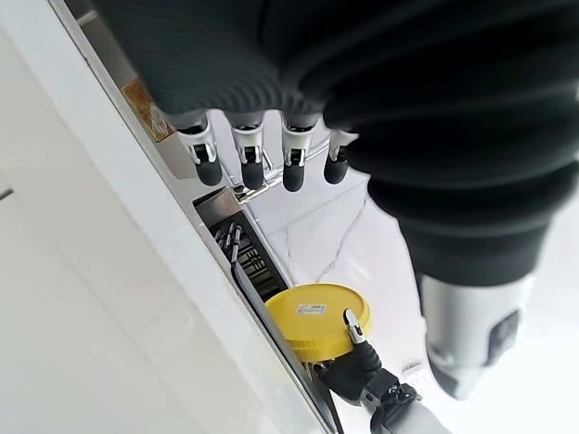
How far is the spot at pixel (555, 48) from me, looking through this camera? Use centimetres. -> Somewhere near 4.8 centimetres.
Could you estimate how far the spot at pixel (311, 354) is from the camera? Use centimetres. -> About 36.2 centimetres.
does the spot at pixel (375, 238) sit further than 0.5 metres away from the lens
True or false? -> true
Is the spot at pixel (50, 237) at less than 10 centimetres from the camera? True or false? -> false
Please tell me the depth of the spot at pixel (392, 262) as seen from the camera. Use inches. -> About 32.0 inches from the camera.
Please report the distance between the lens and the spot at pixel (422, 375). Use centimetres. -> 86.3 centimetres, roughly.
